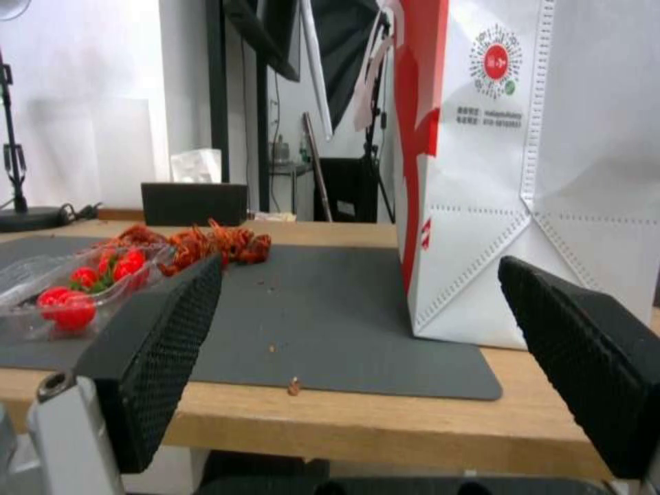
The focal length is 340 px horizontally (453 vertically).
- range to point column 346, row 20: 140.4 cm
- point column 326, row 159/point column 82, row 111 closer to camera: Point column 82, row 111
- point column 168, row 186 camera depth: 80.2 cm
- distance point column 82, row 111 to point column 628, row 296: 113.1 cm
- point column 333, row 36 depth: 140.3 cm
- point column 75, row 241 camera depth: 64.4 cm
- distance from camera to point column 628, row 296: 27.5 cm
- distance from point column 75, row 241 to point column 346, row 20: 118.7 cm
